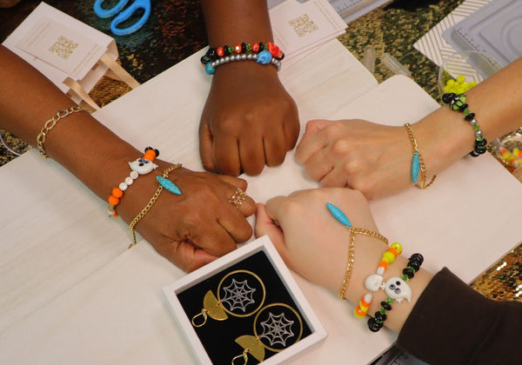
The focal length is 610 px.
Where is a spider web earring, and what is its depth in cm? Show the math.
Location: (232, 297)
Opposite edges: (191, 321), (262, 282)
Size in the image = sqrt((262 - 191)**2 + (321 - 282)**2) = 81 px
Real size ~ 5.3 cm
Depth = focal length * real size / size in the image = 610 * 5.3 / 81 = 39.9 cm
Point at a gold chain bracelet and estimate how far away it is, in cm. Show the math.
Location: (150, 203)
Opposite edges: (129, 248), (177, 163)
Size in the image = sqrt((177 - 129)**2 + (248 - 163)**2) = 98 px
Real size ~ 7.1 cm
Depth = focal length * real size / size in the image = 610 * 7.1 / 98 = 44.2 cm
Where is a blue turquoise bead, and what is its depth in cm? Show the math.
Location: (415, 167)
Opposite edges: (414, 182), (416, 152)
Size in the image = sqrt((416 - 414)**2 + (182 - 152)**2) = 30 px
Real size ~ 2.2 cm
Depth = focal length * real size / size in the image = 610 * 2.2 / 30 = 44.7 cm
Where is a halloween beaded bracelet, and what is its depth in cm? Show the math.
Location: (242, 55)
Opposite edges: (201, 58), (283, 52)
Size in the image = sqrt((283 - 201)**2 + (58 - 52)**2) = 82 px
Real size ~ 6.6 cm
Depth = focal length * real size / size in the image = 610 * 6.6 / 82 = 49.1 cm
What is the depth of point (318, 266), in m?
0.412
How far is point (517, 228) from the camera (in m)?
0.439
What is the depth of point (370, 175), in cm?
44.8
